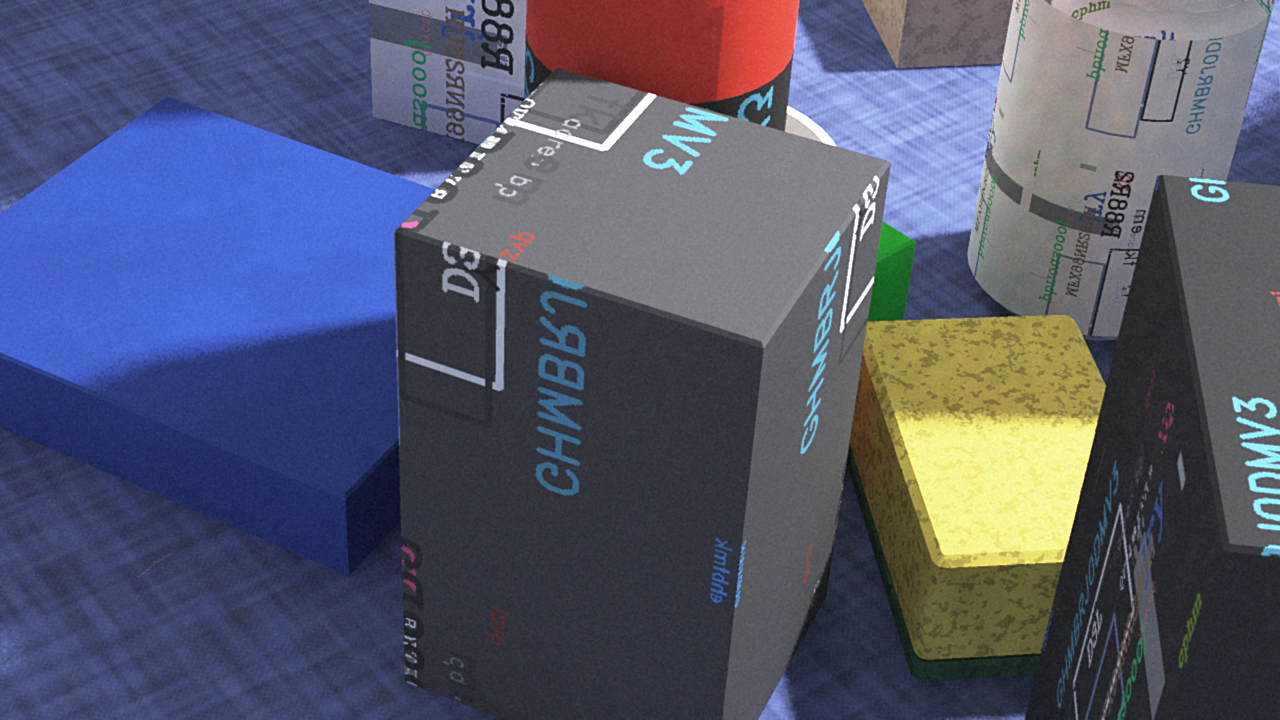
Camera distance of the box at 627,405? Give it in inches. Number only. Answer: 15.3
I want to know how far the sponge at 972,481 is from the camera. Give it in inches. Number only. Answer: 18.5
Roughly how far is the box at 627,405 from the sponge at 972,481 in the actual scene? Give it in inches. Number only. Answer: 4.5
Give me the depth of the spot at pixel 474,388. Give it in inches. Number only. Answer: 15.9
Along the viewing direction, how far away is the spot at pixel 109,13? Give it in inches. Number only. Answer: 27.2
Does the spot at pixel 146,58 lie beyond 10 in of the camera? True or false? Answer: true
